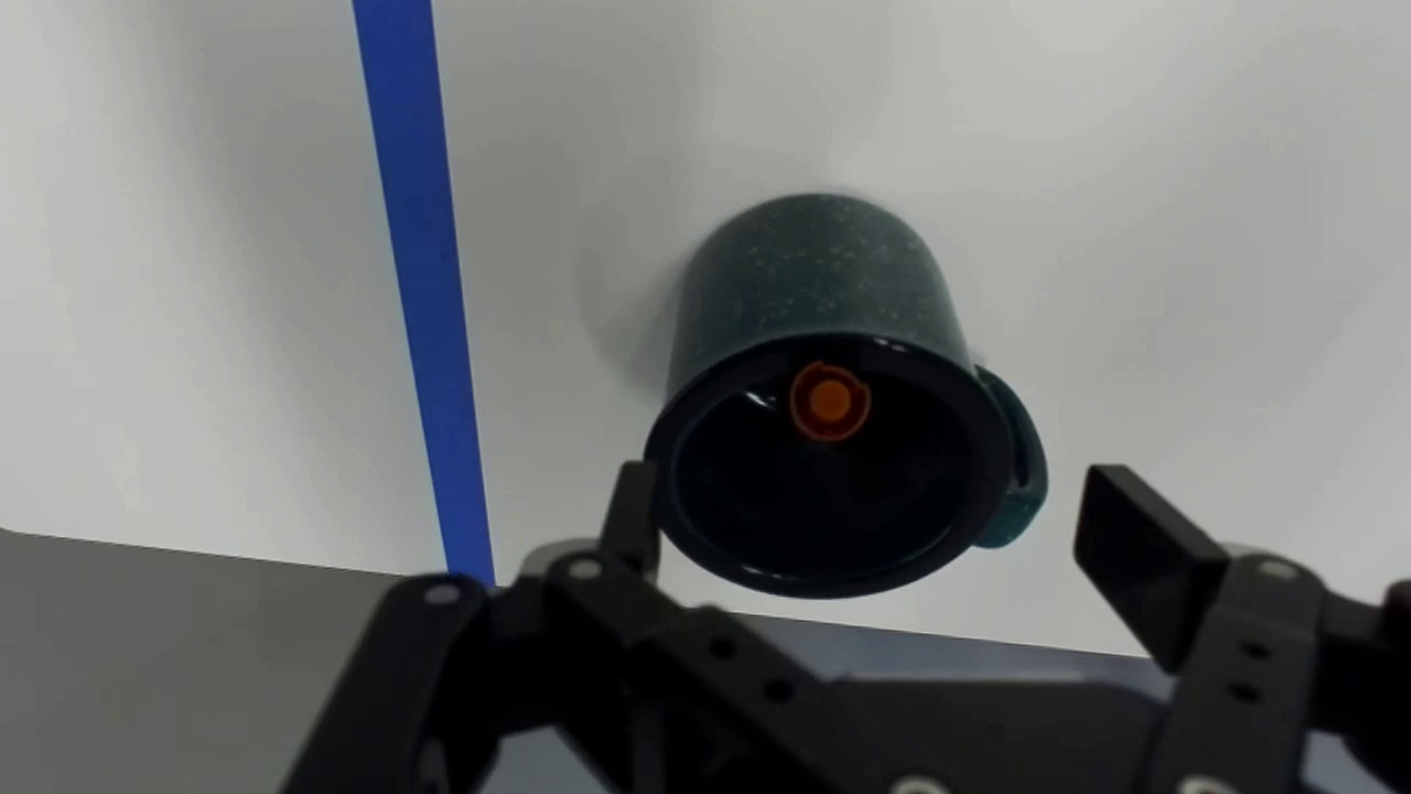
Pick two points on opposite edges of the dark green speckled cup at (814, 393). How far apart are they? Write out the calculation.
True size ≈ 12.6 cm
Edge pixels: (744, 213), (890, 587)
Apparent size = √((890 - 744)² + (587 - 213)²) = 401 px
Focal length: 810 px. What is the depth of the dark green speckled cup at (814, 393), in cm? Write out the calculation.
Distance = focal length · true size / apparent size = 810 · 12.6 / 401 = 25.5 cm
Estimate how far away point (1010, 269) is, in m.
0.277
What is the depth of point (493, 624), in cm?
11.1
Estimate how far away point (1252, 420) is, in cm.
31.1
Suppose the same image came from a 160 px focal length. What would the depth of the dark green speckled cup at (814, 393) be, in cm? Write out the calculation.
Distance = focal length · true size / apparent size = 160 · 12.6 / 401 = 5.0 cm
